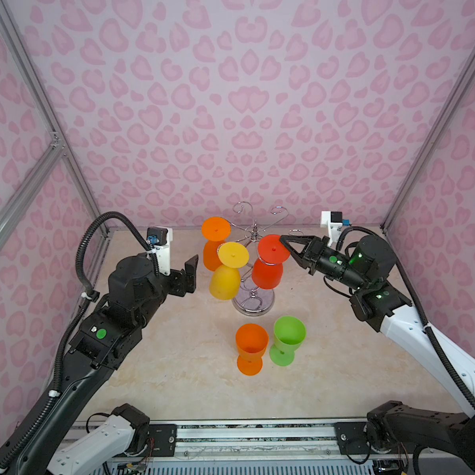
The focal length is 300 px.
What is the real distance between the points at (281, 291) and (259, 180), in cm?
41.2
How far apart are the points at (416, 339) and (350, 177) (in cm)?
74.3
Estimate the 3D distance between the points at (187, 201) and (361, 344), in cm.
79.1
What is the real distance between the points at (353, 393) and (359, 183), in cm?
72.6
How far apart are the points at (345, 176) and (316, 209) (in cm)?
17.3
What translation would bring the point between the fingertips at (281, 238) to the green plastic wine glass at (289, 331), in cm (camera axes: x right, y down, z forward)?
4.8, 25.2, 13.8
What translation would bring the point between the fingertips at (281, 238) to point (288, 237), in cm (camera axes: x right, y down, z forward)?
1.5, -0.1, -0.9
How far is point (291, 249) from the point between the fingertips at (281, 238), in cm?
3.9
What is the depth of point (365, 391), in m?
0.829
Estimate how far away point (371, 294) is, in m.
0.575
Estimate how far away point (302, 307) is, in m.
0.999
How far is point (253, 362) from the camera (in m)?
0.877
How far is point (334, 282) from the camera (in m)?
0.636
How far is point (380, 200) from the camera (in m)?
1.170
